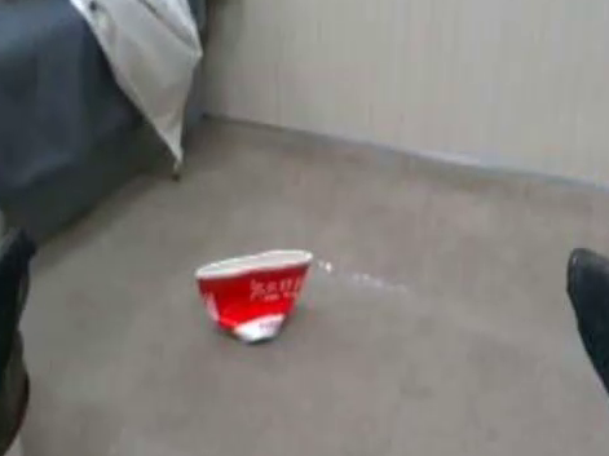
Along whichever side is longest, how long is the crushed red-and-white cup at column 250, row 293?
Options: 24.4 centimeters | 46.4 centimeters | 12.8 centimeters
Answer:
12.8 centimeters
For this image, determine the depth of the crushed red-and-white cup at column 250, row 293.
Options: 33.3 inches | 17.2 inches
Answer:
33.3 inches
